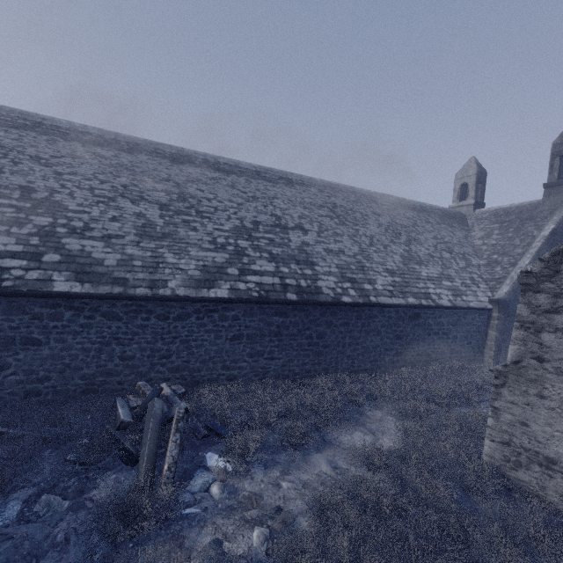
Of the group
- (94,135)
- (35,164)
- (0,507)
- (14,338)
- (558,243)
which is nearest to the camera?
(0,507)

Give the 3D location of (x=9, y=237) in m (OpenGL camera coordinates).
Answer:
(-6.61, 1.06, -6.83)

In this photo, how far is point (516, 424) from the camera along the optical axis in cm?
520

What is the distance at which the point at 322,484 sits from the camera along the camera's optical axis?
4723 mm

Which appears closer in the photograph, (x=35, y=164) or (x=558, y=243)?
(x=35, y=164)

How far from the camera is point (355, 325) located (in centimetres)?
982

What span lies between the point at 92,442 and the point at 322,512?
13.4 feet

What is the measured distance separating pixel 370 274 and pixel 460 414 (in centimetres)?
541

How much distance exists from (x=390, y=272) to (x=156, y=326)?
354 inches

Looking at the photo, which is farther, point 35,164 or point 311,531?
point 35,164

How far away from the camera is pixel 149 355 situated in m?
7.30

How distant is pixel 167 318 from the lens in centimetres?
741

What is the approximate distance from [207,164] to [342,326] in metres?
9.81

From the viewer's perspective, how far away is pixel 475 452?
18.5ft

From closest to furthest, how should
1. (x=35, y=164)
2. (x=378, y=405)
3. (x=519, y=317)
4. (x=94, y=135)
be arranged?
(x=519, y=317)
(x=378, y=405)
(x=35, y=164)
(x=94, y=135)

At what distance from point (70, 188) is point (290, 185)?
946 centimetres

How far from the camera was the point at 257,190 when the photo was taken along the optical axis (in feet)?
42.9

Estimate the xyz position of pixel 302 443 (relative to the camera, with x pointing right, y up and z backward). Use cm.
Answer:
(45, -353, -612)

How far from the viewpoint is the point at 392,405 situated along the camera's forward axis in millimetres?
8188

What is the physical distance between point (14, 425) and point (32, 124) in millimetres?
11141

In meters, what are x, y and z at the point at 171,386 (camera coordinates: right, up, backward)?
(-2.96, -2.82, -7.55)

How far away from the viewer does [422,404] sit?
789 cm
